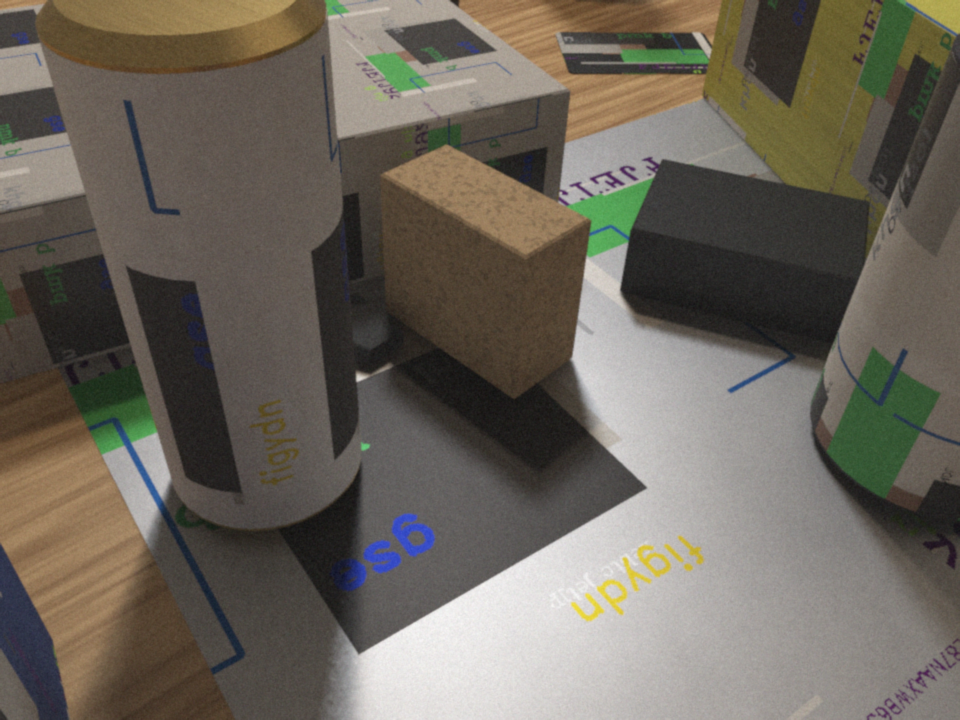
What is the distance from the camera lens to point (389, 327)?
0.291 metres

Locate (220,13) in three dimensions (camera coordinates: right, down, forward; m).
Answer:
(-0.046, -0.061, 0.157)

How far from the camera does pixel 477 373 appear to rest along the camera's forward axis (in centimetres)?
28.6

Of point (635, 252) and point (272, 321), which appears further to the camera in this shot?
point (635, 252)

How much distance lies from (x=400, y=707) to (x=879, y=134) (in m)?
0.257

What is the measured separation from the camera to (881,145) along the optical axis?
0.320 m

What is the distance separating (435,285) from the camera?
27.9 centimetres

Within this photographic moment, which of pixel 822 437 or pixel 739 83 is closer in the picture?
pixel 822 437

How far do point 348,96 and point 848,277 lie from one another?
17.7 centimetres

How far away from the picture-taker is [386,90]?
30.7 cm

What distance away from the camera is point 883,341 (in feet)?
0.749

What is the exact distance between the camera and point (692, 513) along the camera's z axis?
247mm

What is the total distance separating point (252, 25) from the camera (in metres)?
0.154

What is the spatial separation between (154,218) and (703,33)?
0.421 meters

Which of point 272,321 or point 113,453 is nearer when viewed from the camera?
point 272,321

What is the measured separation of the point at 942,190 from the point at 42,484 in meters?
0.243

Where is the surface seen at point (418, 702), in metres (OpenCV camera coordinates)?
(-0.014, 0.079, 0.203)
